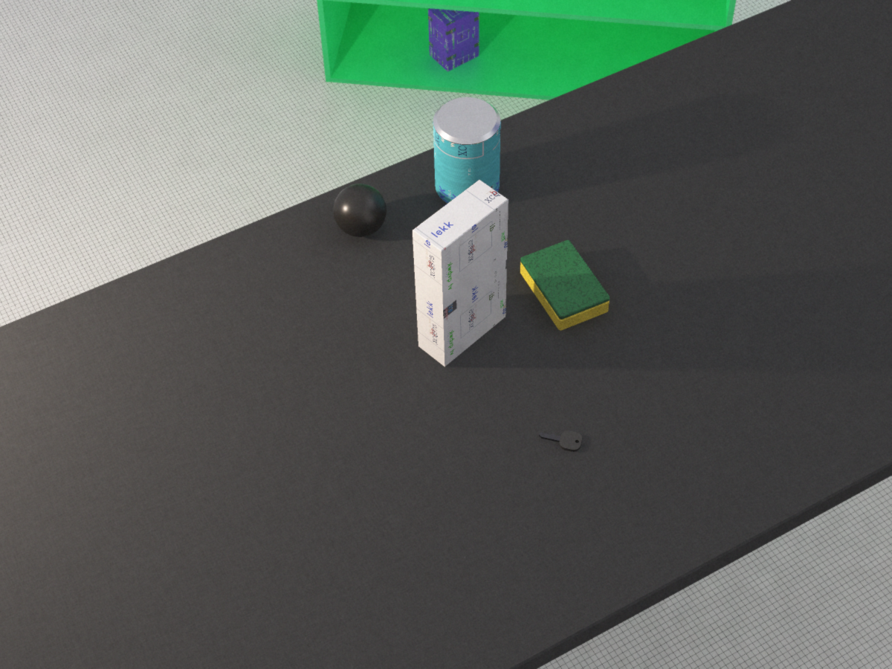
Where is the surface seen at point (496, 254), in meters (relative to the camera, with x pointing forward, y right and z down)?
(1.471, 0.051, -0.081)

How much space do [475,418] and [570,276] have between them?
7.80 inches

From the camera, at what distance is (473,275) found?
57.42 inches

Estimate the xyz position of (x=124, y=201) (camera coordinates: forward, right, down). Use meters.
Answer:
(2.685, -0.592, -0.246)

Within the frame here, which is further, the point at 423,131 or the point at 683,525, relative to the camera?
the point at 423,131

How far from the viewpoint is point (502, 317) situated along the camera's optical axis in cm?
156.4

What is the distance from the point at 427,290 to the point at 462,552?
0.859 ft

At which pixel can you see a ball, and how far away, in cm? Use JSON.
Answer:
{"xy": [360, 210], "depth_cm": 159.8}

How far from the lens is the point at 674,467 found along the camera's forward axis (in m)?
1.447

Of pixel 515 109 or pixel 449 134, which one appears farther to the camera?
pixel 515 109

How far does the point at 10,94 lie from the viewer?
286.7 centimetres

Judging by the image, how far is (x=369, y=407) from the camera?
58.98 inches

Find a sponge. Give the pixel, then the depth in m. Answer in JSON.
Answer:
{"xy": [564, 285], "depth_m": 1.561}

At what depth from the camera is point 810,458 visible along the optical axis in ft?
4.760

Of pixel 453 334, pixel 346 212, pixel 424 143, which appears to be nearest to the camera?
pixel 453 334

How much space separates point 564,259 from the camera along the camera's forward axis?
1583 mm

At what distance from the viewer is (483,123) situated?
1594mm

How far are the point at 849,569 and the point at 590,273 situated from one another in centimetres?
87.4

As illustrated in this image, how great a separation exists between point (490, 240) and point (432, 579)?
13.23 inches
